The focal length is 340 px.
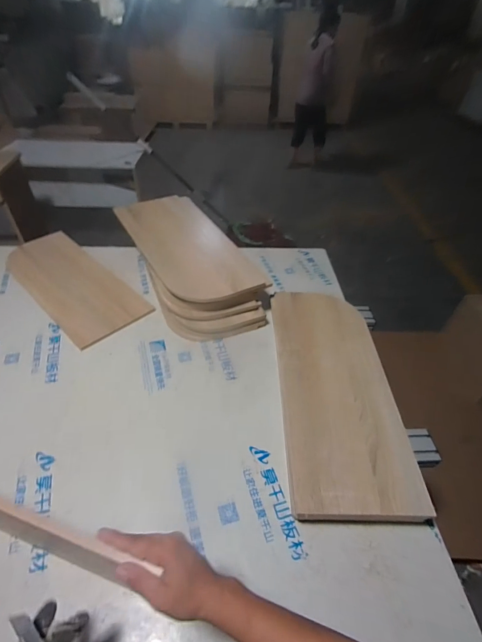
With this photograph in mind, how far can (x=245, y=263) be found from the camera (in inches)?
38.04

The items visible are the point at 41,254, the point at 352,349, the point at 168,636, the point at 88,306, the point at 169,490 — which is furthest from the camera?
the point at 41,254

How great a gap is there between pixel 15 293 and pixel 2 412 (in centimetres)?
44.9

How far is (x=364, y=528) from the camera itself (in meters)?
0.600

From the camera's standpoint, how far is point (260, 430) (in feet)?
2.434

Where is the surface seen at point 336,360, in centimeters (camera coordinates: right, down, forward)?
(22.6, 9.4, 79.3)

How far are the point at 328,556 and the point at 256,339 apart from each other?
1.717 ft

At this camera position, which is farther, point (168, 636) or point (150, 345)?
point (150, 345)

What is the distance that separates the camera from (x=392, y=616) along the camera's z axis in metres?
0.519

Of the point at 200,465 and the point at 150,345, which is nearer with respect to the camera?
the point at 200,465

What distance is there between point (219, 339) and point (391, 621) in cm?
67.6

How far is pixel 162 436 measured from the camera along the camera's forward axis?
71.9 centimetres

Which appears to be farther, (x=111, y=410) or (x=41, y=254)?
(x=41, y=254)

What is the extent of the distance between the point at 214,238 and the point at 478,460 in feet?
5.076

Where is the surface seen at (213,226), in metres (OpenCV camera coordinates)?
(-0.094, -0.318, 1.171)

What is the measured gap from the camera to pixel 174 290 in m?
0.902

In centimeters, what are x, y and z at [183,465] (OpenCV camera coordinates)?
(-11.7, 29.5, 67.3)

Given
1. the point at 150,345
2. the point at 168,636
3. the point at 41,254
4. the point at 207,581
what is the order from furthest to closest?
1. the point at 41,254
2. the point at 150,345
3. the point at 168,636
4. the point at 207,581

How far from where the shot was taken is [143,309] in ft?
3.314

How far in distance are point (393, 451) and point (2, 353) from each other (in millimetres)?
949

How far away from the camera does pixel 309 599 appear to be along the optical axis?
0.526 meters

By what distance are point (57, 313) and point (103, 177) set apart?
1.805m

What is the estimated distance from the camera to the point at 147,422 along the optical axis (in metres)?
0.742
